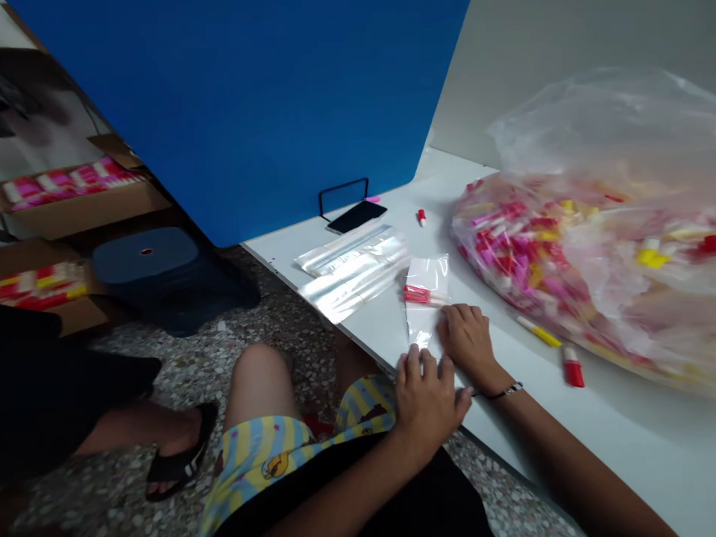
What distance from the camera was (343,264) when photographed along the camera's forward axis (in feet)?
1.46

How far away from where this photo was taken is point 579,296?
1.076ft

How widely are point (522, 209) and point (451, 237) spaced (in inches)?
6.10

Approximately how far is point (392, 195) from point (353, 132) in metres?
0.24

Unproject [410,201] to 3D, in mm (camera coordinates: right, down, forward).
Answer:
(144, -245, 644)

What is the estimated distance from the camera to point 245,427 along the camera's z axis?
35.8cm

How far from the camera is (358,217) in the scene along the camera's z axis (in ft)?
1.88

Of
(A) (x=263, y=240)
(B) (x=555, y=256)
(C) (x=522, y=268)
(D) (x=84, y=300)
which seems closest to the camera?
(B) (x=555, y=256)

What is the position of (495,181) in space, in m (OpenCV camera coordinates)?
(0.319, -0.268, 0.534)

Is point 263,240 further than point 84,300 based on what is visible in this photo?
No

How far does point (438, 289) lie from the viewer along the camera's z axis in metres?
0.42

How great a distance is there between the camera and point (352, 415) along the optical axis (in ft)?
1.43

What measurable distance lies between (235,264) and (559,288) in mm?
1270

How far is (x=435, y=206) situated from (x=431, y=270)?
12.41 inches

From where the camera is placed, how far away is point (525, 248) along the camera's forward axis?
38.0cm

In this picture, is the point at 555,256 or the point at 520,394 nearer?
the point at 520,394

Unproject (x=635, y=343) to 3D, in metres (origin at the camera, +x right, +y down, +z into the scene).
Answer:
(0.355, 0.127, 0.293)

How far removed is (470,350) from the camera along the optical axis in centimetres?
33.2

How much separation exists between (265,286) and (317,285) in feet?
2.78

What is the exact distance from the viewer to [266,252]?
1.607 feet

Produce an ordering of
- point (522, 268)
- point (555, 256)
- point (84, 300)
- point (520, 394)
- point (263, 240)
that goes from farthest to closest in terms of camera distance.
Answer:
point (84, 300), point (263, 240), point (522, 268), point (555, 256), point (520, 394)

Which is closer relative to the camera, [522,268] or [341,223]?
[522,268]

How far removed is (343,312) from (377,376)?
0.830 ft
